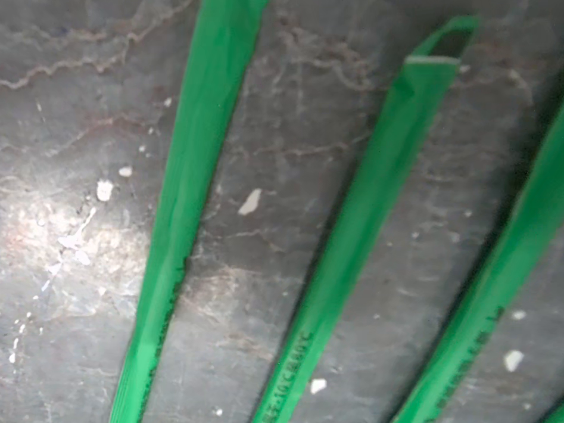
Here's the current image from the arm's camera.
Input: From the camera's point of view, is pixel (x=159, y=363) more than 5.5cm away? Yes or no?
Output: yes
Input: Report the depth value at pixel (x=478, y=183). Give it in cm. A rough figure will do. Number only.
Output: 11
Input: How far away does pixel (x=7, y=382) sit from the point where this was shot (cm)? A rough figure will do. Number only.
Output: 11
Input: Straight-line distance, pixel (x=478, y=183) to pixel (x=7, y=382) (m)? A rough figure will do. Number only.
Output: 0.15
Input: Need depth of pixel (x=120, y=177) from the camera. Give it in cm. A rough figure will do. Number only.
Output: 9
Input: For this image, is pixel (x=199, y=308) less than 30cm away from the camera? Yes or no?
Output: yes
